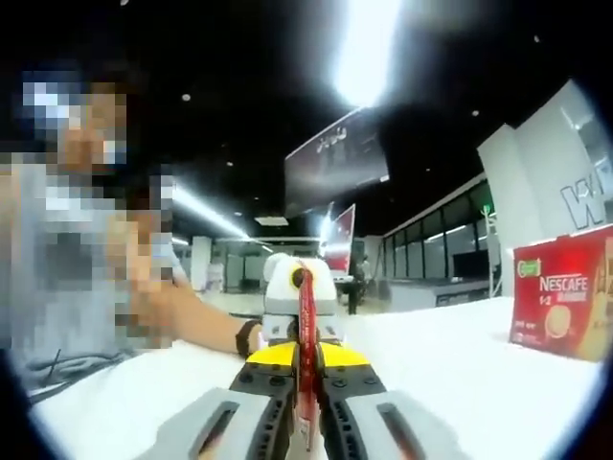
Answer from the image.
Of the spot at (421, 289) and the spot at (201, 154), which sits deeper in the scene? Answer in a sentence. It would be the spot at (201, 154).
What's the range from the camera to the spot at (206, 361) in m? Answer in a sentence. It's 0.24 meters away.
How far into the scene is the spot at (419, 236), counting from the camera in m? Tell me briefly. Depth: 4.42 meters.
